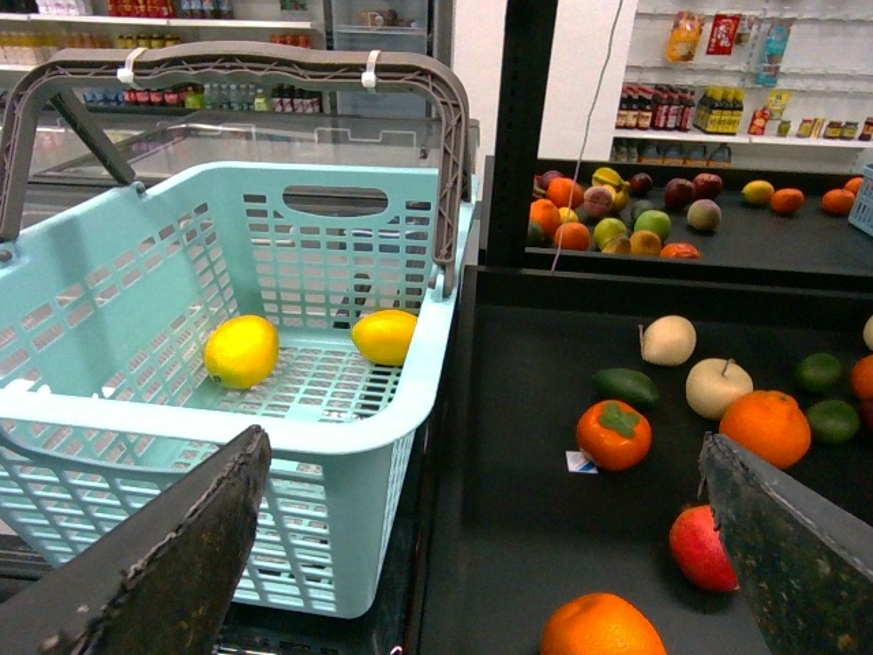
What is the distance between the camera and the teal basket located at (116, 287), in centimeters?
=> 41
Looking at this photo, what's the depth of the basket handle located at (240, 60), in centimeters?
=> 31
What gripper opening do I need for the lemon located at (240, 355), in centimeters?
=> 6
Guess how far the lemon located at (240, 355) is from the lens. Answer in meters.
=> 0.49
